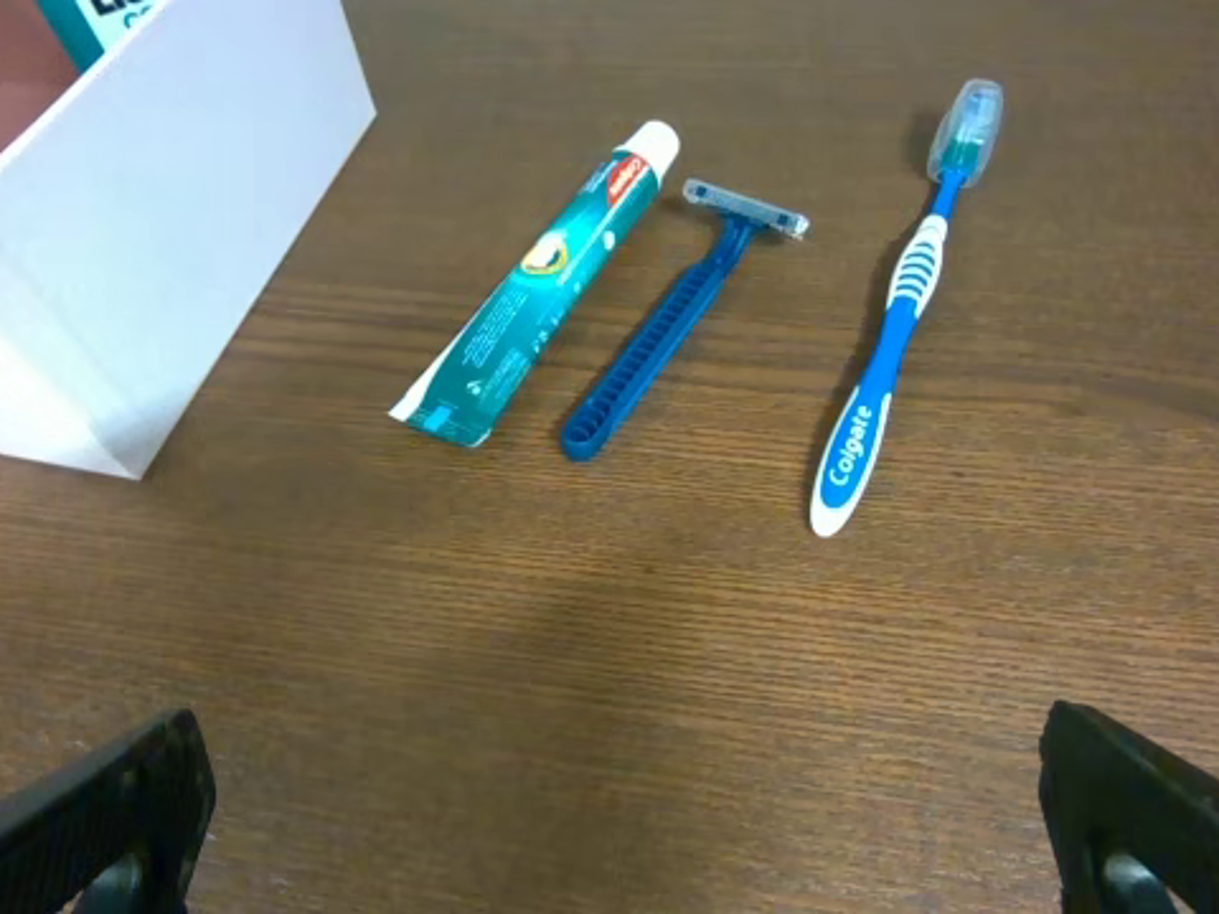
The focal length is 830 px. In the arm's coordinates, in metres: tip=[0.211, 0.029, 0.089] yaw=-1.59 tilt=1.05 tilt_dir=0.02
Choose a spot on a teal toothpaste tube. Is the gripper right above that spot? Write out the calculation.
Teal toothpaste tube: pixel (455, 402)
Spot straight below the gripper: (635, 889)
Error right in the image ≈ -0.051 m
Error up in the image ≈ 0.129 m
Image right, in the arm's axes = (cos(yaw), sin(yaw)) = (cos(-1.59), sin(-1.59)) = (-0.019, -1.000)
Image up, in the arm's axes = (-sin(yaw), cos(yaw)) = (1.000, -0.019)
Move = error right × image right + error up × image up = -0.051 × (-0.019, -1.000) + 0.129 × (1.000, -0.019) = (0.130, 0.049) m
New position = tip + move = (0.211, 0.029) + (0.130, 0.049) = (0.341, 0.078) m
Length of the move = √(0.130² + 0.049²) = 0.139 m
Lined up (within 0.02 m)? 0.139 ≥ 0.02, so no
